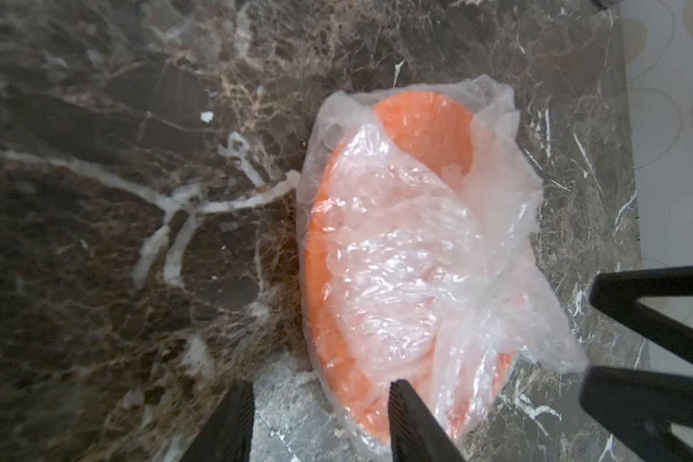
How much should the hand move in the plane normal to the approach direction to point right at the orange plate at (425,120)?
right by 4.7 cm / up by 7.0 cm

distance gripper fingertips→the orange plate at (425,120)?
11.1 cm

